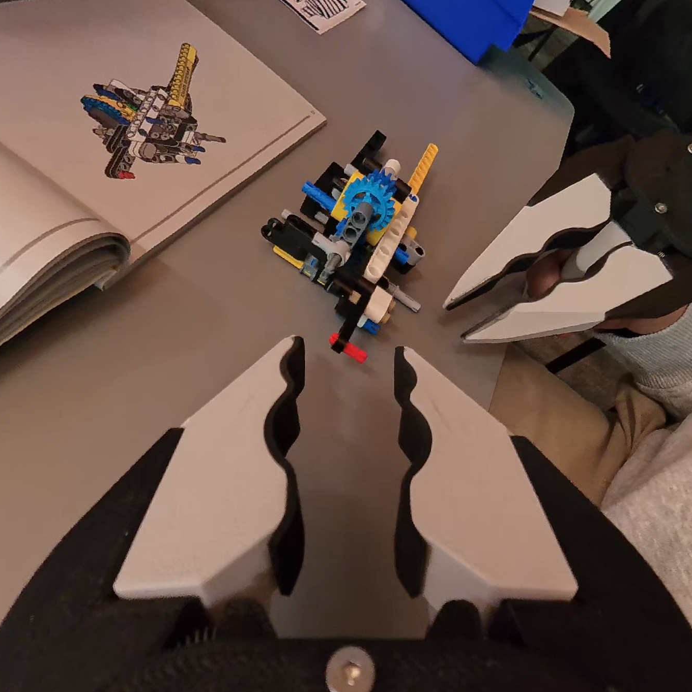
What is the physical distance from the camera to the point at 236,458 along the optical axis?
8.5cm

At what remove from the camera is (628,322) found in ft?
0.83

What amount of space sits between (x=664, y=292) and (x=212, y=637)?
0.754 feet

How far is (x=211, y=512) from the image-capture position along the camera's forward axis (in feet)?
0.24

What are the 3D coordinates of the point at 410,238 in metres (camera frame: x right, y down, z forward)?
(0.034, -0.052, 0.217)

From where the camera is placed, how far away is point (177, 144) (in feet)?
0.71

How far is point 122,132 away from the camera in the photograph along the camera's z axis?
8.07 inches

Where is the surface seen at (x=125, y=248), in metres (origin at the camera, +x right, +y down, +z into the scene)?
(-0.080, -0.034, 0.161)

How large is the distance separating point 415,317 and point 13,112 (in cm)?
19.7

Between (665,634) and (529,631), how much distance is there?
19 mm

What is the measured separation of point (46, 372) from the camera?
140mm

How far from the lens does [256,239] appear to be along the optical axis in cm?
21.2

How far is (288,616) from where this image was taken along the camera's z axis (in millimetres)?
131

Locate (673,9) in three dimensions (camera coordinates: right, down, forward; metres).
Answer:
(1.344, -1.350, 1.823)

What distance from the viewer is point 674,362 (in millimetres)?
283

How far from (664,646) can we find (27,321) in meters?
0.17
